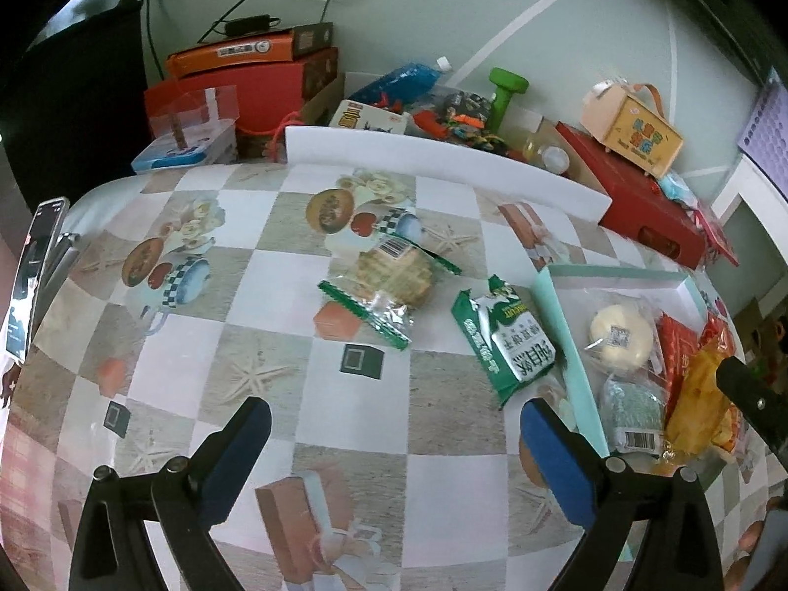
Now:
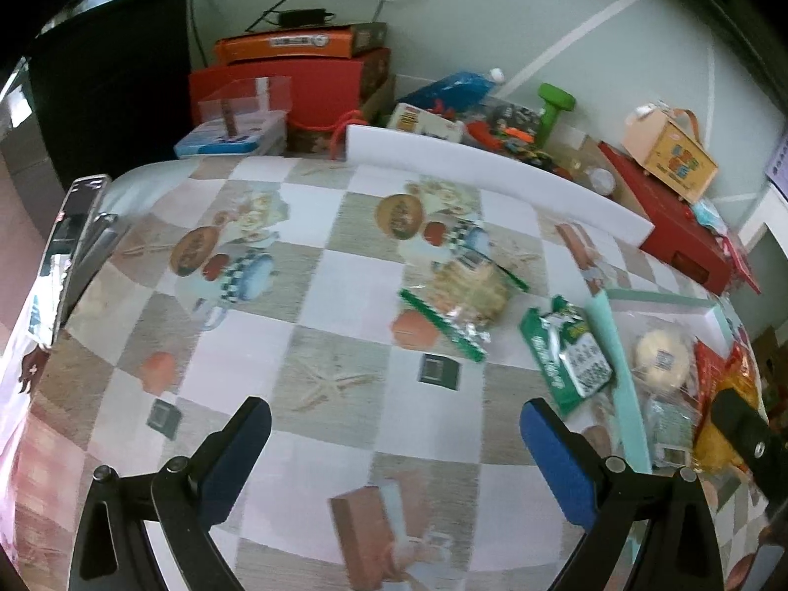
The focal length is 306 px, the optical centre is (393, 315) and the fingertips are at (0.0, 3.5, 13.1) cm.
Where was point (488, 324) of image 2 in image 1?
[411, 310]
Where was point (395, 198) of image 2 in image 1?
[326, 194]
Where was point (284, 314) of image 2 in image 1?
[216, 314]
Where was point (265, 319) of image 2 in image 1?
[199, 320]
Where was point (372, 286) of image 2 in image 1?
[298, 281]
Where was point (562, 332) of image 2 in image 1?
[493, 313]
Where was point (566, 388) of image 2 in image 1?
[503, 372]
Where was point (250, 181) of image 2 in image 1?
[192, 191]
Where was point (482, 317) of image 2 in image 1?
[402, 303]
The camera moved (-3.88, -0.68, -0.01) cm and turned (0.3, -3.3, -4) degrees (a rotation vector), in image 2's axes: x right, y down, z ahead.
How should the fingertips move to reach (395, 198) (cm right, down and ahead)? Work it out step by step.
Match in image 1: (326, 194)
Lens distortion: too large to triangulate
Depth by eye ≈ 25.4 cm
Right of the camera ≈ 0.1 cm
Down from the camera ≈ -10.2 cm
From the fingertips = (right, down, depth) − fingertips = (0.1, -10.2, 25.4) − (0.0, 3.5, 13.1) = (0.1, -13.7, 12.3) cm
If I closed now, would that point be between the fingertips? no
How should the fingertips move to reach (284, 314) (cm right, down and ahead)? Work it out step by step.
Match in image 1: (216, 314)
Lens distortion: too large to triangulate
Depth by eye ≈ 18.8 cm
Right of the camera ≈ -7.0 cm
Down from the camera ≈ 0.0 cm
From the fingertips = (right, down, depth) − fingertips = (-7.0, 0.0, 18.8) − (0.0, 3.5, 13.1) = (-7.0, -3.5, 5.7) cm
If I closed now, would that point be between the fingertips? no
